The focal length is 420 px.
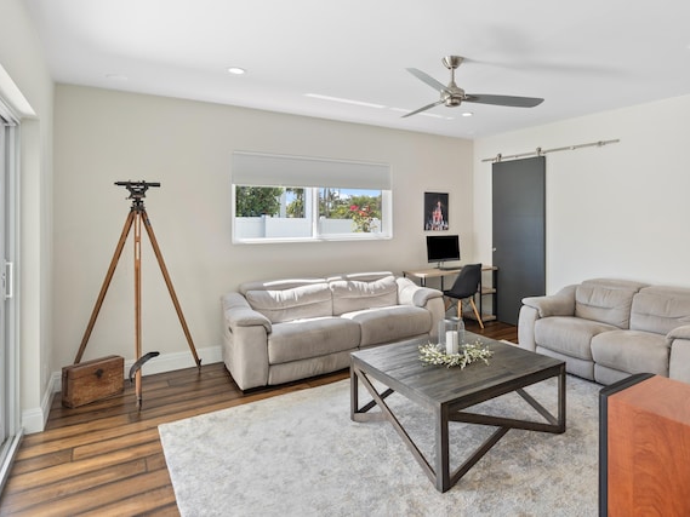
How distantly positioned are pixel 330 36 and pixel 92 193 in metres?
2.47

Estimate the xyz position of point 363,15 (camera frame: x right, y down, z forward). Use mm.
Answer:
(105, -1407, 2424)

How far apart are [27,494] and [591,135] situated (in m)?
5.59

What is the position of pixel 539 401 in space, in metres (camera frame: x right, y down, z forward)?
(1.47, 1.08, 3.15)

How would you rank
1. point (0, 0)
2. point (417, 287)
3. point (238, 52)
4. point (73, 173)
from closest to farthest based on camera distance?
point (0, 0) < point (238, 52) < point (73, 173) < point (417, 287)

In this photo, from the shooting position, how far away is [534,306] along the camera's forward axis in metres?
4.12

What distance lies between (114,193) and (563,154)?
478cm

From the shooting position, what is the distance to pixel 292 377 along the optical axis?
3.59 m

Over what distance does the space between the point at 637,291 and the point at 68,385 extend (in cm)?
495

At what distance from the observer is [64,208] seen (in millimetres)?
3596

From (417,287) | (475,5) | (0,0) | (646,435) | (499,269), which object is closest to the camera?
(646,435)

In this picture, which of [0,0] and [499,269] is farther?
[499,269]

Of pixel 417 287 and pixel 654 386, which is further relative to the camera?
pixel 417 287

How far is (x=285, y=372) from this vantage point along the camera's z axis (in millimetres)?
3554

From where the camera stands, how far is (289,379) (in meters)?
3.58

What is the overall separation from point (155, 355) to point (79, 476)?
1.23 meters

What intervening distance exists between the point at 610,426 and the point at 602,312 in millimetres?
3679

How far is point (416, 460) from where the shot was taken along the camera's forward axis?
2331mm

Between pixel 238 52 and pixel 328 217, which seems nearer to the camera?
pixel 238 52

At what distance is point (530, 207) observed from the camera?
17.1ft

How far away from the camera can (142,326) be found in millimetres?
3922

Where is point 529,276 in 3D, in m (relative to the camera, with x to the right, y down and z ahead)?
(2.33, 0.23, 5.27)

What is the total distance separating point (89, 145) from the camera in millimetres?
3654
